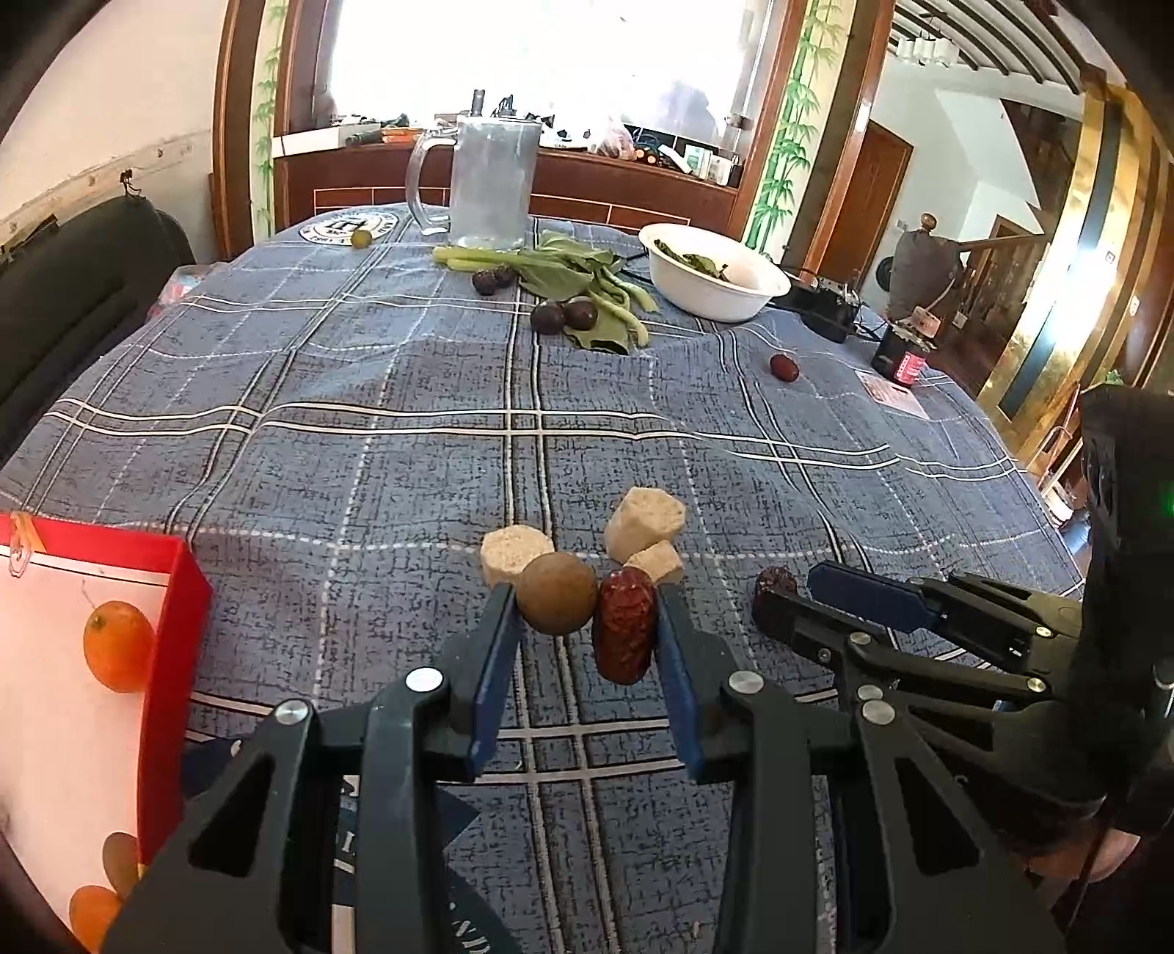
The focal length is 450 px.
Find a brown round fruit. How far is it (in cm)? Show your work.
Location: (556, 593)
Edges: (556, 552), (556, 635)
Size in the image = 635 - 552 = 83 px
Physical size: about 2.1 cm
Depth = focal length * physical size / size in the image = 450 * 2.1 / 83 = 11.4 cm
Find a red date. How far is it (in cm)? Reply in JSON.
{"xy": [624, 633], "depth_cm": 10.6}
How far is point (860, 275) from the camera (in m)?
3.635
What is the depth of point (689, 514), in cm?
20.2
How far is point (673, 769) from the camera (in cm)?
12.0
